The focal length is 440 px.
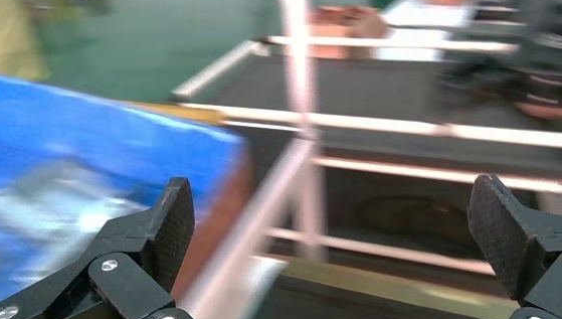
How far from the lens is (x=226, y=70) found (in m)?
1.387

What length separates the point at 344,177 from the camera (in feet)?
5.125

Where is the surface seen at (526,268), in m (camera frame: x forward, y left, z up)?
(0.115, -0.067, -0.030)

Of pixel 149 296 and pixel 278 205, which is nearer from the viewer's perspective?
pixel 149 296

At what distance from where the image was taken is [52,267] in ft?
1.164

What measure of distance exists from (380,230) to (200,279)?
1.003 m

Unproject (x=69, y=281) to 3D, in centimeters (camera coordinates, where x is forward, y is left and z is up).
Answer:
(10.3, 4.9, -2.8)

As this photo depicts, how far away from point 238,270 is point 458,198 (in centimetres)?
116.7

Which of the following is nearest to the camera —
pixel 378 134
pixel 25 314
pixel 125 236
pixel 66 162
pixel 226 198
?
pixel 25 314

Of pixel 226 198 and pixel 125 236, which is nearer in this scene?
pixel 125 236

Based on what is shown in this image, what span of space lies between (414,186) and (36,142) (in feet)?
4.015

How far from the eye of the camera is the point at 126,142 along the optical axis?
470mm

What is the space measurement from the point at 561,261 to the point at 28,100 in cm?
54.9

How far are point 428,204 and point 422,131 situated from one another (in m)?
0.517

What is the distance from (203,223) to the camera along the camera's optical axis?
0.350 metres

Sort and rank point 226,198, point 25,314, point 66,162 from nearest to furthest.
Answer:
point 25,314 < point 226,198 < point 66,162

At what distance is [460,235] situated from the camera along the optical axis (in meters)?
1.274

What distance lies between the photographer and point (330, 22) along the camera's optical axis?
165.8 cm

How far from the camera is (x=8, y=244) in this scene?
0.396 meters

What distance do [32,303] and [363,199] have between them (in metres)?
1.400

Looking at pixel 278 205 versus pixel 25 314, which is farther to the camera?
pixel 278 205

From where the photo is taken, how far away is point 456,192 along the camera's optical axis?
144.6cm

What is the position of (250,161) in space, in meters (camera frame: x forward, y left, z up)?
(0.567, 0.038, -0.003)
